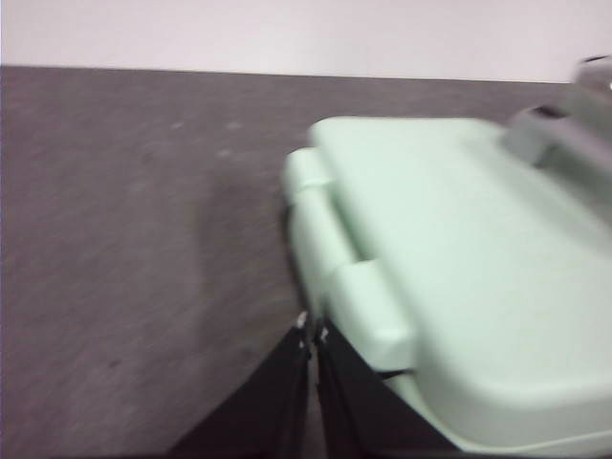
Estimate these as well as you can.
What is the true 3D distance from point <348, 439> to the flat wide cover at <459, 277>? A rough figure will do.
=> About 14 centimeters, straight-line.
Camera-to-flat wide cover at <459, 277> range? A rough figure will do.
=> 20 centimeters, roughly.
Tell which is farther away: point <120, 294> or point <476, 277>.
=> point <120, 294>
